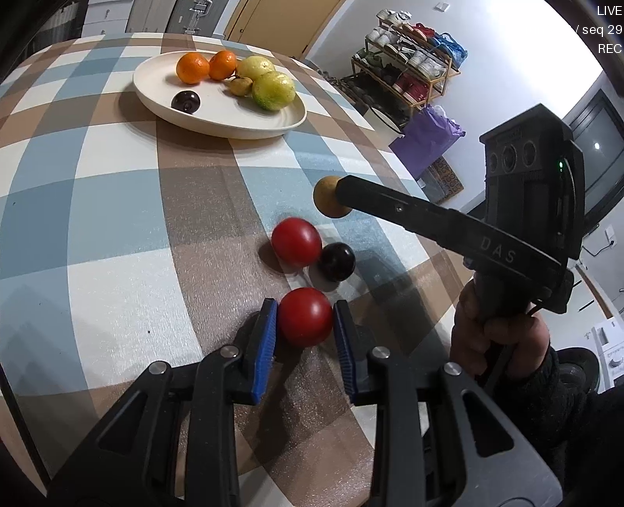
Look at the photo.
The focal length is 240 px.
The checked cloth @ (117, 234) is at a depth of 13.3 centimetres.
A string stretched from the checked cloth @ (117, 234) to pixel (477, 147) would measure 214.5 centimetres.
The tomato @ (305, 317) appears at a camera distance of 12.3 centimetres.
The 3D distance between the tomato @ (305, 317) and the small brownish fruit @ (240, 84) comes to 31.9 centimetres.
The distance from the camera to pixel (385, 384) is 6.2 centimetres.
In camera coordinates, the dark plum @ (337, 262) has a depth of 19.9 centimetres.
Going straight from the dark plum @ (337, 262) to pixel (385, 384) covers 14.0 centimetres.
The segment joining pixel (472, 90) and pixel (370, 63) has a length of 93.4 centimetres.
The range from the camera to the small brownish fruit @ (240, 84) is 27.6 centimetres.
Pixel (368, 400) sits 6.5 centimetres from the camera.
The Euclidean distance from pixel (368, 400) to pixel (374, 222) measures 26.1 centimetres.
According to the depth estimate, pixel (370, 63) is 162.8 centimetres from the camera.
